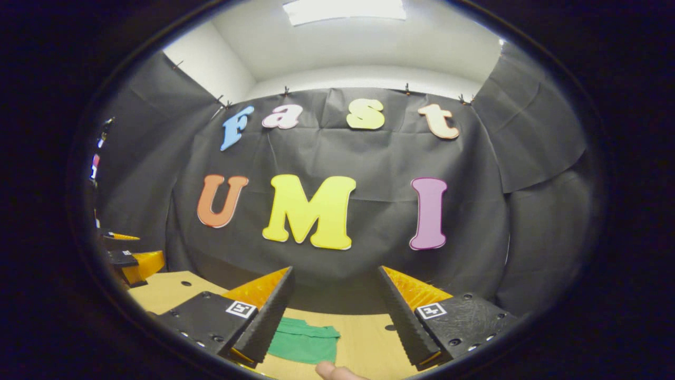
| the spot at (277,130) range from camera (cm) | 78.4 |
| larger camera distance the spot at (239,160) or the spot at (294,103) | spot at (294,103) |
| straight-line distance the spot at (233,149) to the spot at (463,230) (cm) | 120.2 |
